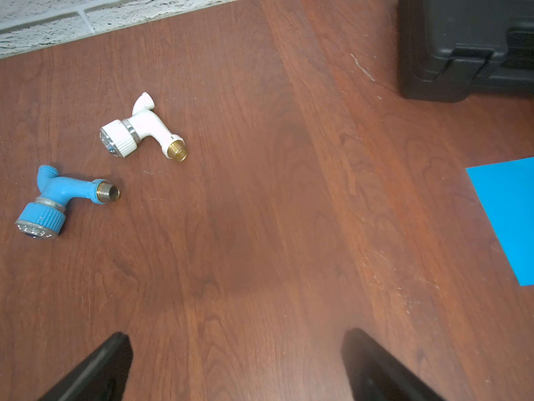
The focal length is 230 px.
(1) What lateral and vertical jog brings the TCP onto the line toward the black case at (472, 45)? Roughly is fine. Reply in plain English.
Solution: Slide 242 millimetres to the right and 123 millimetres up.
(2) How much more must the gripper move forward for its fingers to be level with the black case? Roughly is fine. Reply in plain English.
Solution: That'd be 220 millimetres.
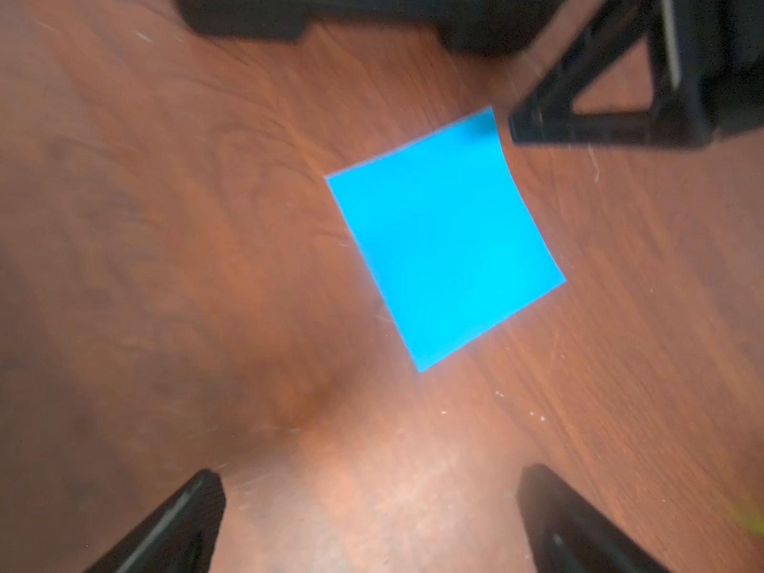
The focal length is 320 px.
(3) What lateral and vertical jog brings the TCP onto the line toward the square paper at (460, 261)? Roughly is fine. Reply in plain English.
Solution: Slide 52 millimetres to the right and 17 millimetres up.
(4) How much more must the gripper move forward for its fingers to be level with the square paper? Roughly is fine. Reply in plain English.
Solution: That'd be 122 millimetres.
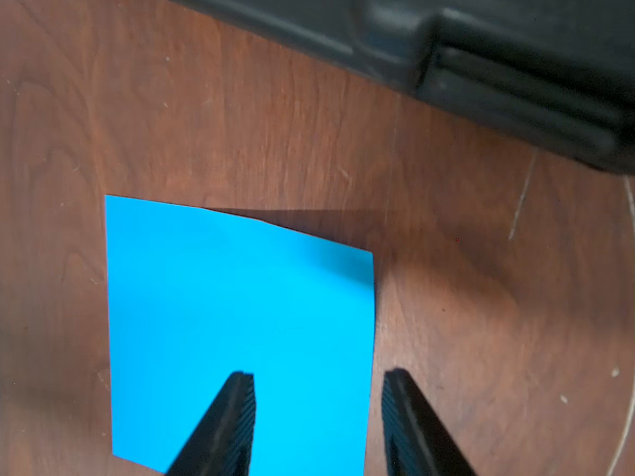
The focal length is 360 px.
(5) What lateral and vertical jog brings the TCP onto the line toward the black case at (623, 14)? Roughly is fine. Reply in plain English.
Solution: Slide 40 millimetres to the right and 86 millimetres up.
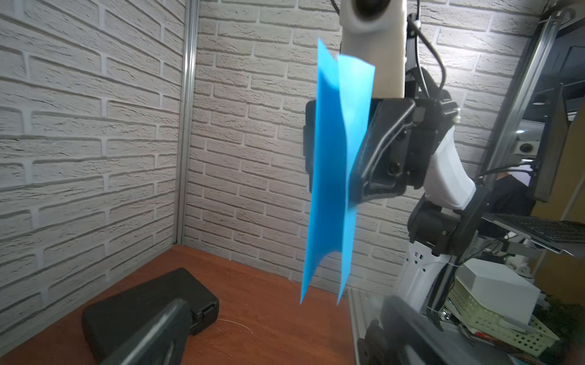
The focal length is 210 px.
(6) What lateral and vertical jog brings the TCP onto the line toward the paper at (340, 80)? Roughly is fine. Reply in plain English.
Solution: Slide 22 millimetres to the right and 87 millimetres up.
